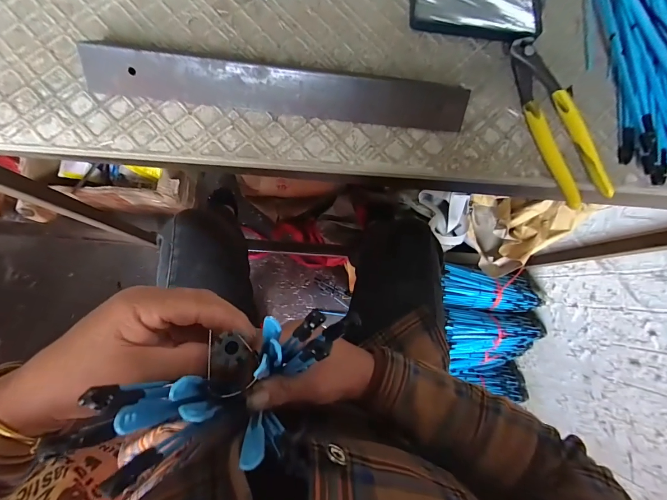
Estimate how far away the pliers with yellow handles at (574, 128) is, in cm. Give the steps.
Endpoints: (528, 37), (603, 197)
Actual size ≈ 16.5 cm
Size in the image = √((603 - 528)² + (197 - 37)²) = 177 px
Focal length ≈ 330 px
Depth = focal length × actual size / size in the image = 330 × 16.5 / 177 = 30.8 cm
